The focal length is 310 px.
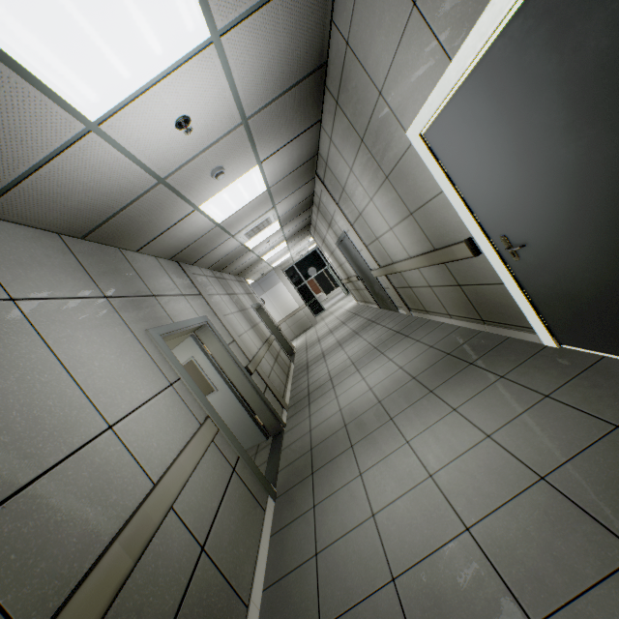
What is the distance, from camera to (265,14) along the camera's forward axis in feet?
6.91

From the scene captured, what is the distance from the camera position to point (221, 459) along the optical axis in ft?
9.41

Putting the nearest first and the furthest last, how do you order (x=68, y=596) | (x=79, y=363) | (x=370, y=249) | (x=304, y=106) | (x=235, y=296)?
(x=68, y=596), (x=79, y=363), (x=304, y=106), (x=370, y=249), (x=235, y=296)

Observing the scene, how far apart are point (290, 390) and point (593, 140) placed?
6.22 metres

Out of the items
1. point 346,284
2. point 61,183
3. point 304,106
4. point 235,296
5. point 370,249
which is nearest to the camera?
point 61,183

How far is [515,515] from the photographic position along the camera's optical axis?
63.9 inches

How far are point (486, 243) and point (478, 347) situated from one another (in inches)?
52.5

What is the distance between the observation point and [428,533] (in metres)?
1.84

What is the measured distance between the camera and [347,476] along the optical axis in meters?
2.82

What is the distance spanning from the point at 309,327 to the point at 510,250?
12.7 meters

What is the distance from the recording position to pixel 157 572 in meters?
1.67

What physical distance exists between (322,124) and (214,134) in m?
1.82

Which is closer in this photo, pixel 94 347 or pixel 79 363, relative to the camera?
pixel 79 363

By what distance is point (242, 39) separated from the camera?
2168 millimetres

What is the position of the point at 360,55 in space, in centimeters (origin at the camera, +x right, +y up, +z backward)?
(42, 208, -254)

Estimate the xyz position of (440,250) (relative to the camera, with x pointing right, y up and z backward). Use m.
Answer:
(1.39, 0.62, -3.29)

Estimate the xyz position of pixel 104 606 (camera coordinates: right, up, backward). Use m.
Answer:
(-0.87, -1.26, -1.31)

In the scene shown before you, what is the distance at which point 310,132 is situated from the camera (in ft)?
13.7

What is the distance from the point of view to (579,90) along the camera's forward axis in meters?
1.34

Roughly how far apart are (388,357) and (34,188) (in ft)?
14.6

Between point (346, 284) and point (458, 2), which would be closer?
point (458, 2)

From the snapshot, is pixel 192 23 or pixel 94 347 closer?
pixel 192 23

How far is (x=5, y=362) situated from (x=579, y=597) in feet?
9.33
